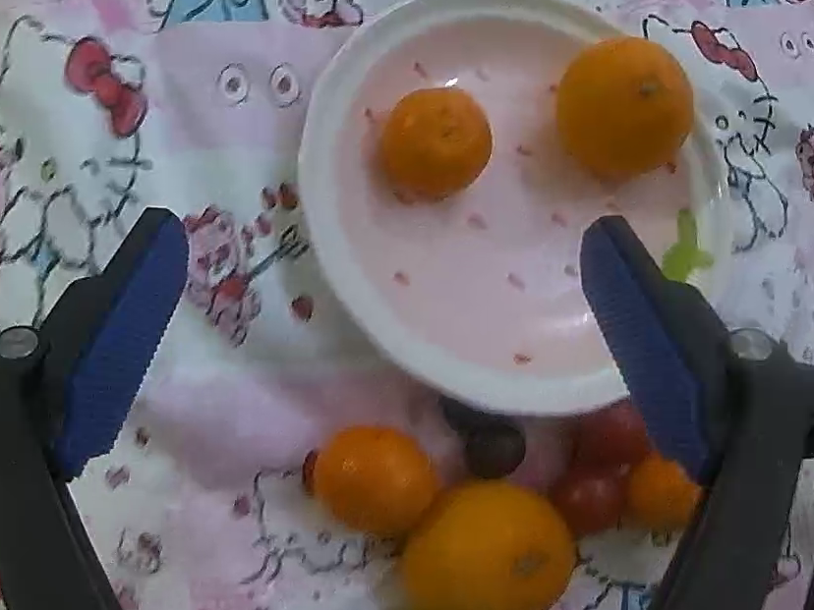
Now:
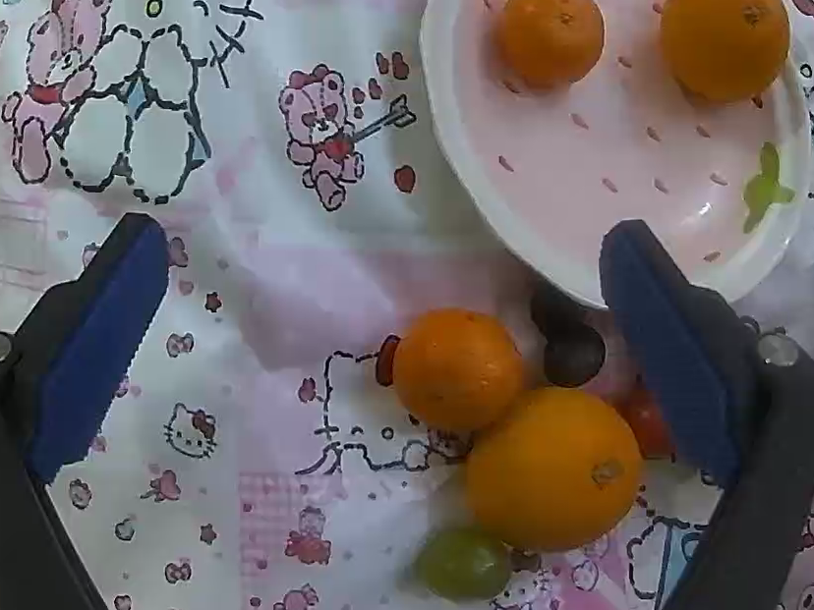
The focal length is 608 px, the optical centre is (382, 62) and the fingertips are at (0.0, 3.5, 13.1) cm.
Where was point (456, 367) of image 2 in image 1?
[372, 479]
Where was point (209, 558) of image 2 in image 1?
out of view
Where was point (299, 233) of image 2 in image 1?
[210, 368]
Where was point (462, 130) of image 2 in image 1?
[350, 257]
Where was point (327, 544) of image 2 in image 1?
out of view
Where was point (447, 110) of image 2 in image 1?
[332, 241]
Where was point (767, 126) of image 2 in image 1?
[682, 190]
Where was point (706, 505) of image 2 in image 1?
[662, 561]
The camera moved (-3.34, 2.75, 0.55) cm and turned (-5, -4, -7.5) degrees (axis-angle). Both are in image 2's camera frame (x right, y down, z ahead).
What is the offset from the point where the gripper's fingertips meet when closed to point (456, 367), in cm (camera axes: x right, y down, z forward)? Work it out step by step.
Same point in image 1: (372, 479)
Lens distortion: too large to triangulate
Depth by eye ≈ 17.4 cm
Right of the camera ≈ 2.4 cm
Down from the camera ≈ 9.7 cm
Offset = (right, down, depth) − fingertips = (2.4, 9.7, 17.4) − (0.0, 3.5, 13.1) = (2.4, 6.2, 4.3) cm
Between the fingers? no
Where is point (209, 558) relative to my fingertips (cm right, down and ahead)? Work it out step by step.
Same point in image 1: out of view, so can't triangulate
Depth by eye ≈ 14.2 cm
Right of the camera ≈ -5.6 cm
Down from the camera ≈ 16.2 cm
Offset = (right, down, depth) − fingertips = (-5.6, 16.2, 14.2) − (0.0, 3.5, 13.1) = (-5.6, 12.7, 1.1) cm
Between the fingers? no
